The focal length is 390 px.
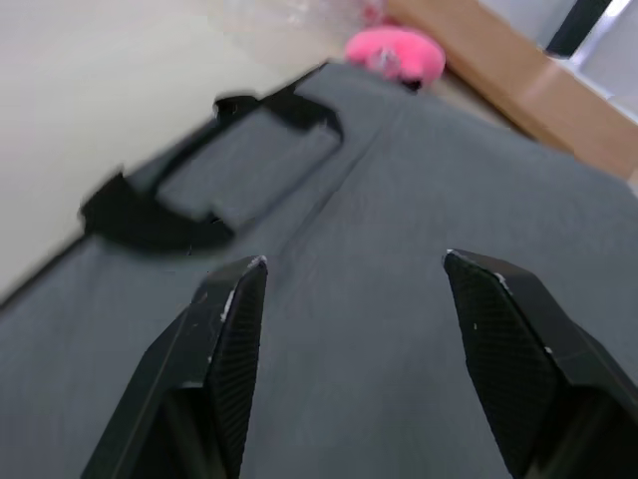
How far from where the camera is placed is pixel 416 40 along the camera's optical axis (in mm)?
369

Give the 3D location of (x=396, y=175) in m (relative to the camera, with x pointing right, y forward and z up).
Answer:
(0.050, 0.256, 0.039)

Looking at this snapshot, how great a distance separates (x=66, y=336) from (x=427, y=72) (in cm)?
34.6

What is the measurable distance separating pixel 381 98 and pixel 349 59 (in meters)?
0.085

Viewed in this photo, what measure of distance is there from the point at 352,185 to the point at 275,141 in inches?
2.27

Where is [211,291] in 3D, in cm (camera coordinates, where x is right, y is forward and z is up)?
(-2.0, 7.3, -1.0)

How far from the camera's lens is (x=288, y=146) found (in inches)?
9.96

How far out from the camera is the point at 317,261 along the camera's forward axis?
0.198 m

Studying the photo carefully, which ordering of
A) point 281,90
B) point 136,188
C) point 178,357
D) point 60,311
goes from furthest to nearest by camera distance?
point 281,90
point 136,188
point 60,311
point 178,357

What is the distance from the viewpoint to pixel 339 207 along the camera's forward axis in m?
0.227

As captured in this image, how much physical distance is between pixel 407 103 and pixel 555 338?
0.286 meters

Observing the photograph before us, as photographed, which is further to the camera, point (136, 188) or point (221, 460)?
point (136, 188)

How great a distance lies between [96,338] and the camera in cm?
15.1

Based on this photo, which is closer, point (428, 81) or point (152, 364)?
point (152, 364)

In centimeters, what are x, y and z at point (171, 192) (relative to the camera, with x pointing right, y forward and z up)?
(-7.8, 20.9, 2.3)

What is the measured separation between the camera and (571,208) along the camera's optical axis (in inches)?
10.60

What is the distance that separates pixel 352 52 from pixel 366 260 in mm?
251

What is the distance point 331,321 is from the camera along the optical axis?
0.173 metres

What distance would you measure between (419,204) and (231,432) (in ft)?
0.653

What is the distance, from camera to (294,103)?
0.930ft

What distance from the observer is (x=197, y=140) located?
242 millimetres

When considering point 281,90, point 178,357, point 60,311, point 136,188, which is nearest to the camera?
point 178,357

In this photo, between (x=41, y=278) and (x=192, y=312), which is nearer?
(x=192, y=312)
